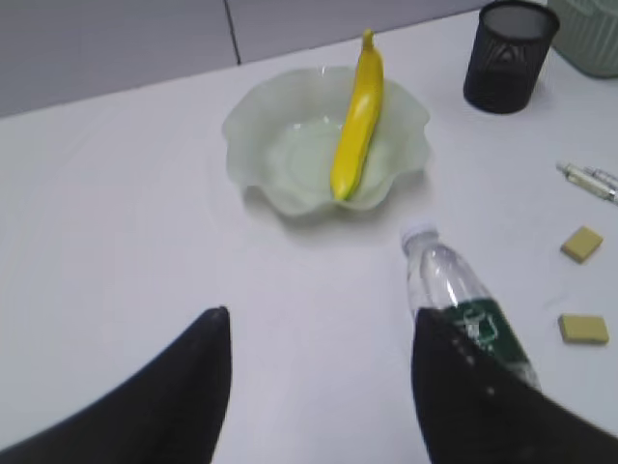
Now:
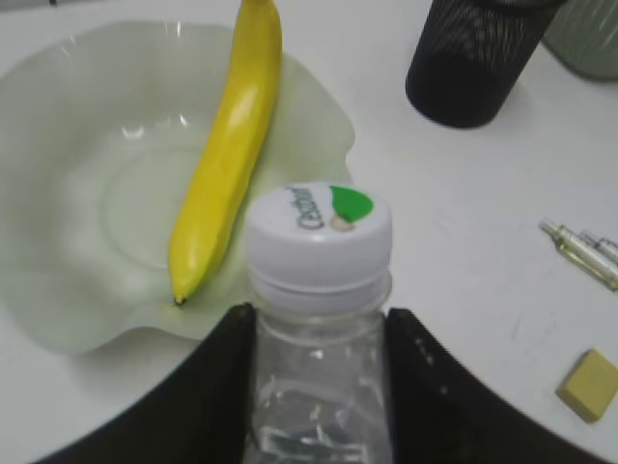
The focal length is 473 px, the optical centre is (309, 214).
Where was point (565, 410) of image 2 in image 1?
[565, 260]
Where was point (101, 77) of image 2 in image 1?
[284, 98]
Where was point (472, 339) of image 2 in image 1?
[507, 226]
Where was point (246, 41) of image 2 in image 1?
[364, 70]
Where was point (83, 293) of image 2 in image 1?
[289, 201]
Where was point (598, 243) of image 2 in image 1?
[594, 172]
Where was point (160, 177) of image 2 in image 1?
[316, 151]
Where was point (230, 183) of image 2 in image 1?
[359, 146]
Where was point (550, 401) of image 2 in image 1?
[556, 254]
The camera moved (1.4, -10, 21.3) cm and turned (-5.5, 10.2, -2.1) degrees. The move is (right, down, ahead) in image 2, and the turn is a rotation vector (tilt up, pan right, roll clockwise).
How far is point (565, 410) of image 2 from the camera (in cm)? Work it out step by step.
In image 1: (565, 260)
Lens distortion: small
Corrected for the turn = (565, 260) rotated by (5.5, -10.2, 2.1) degrees = (463, 220)
Disparity in y = 220 - 410 = -190 px
Pixels from centre = 220 - 214 = 6 px
Depth = (focal length × move down - pixels from centre × move ahead) / disparity = (473 × (-10) - 6 × 21.3) / (-190) = (-4730 - 127.8) / (-190) = -4857.8 / (-190) = 25.6 cm
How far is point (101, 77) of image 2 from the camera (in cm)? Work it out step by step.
In image 1: (284, 98)
Lens distortion: small
Corrected for the turn = (284, 98) rotated by (5.5, -10.2, 2.1) degrees = (201, 42)
Disparity in x = 201 - 101 = 100 px
Pixels from centre = 201 - 309 = -108 px
Depth = (focal length × move right - pixels from centre × move ahead) / disparity = (473 × 1.4 - (-108) × 21.3) / 100 = (662.2 - (-2300.4)) / 100 = 2962.6 / 100 = 29.6 cm
